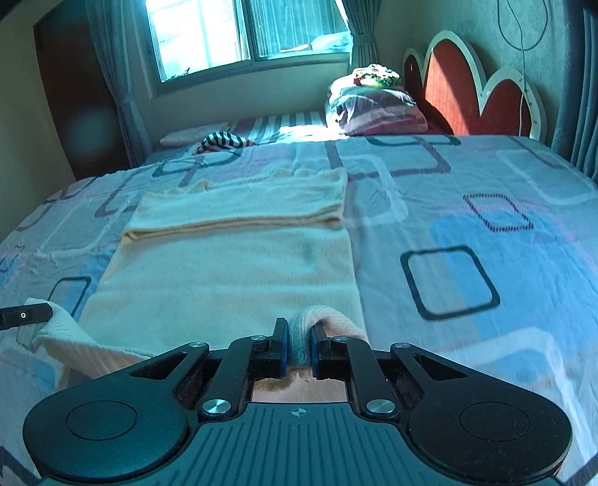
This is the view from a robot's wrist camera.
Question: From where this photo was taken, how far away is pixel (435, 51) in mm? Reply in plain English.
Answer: Approximately 1103 millimetres.

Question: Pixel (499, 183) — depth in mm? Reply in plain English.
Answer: It's roughly 428 millimetres from the lens.

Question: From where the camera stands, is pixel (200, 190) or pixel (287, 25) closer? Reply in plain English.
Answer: I'd say pixel (200, 190).

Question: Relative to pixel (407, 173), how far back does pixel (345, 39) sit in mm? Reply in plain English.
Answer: 1300 millimetres behind.

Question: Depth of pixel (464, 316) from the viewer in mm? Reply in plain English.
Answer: About 249 millimetres from the camera.

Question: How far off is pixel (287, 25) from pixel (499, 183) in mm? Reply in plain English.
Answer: roughly 2034 millimetres

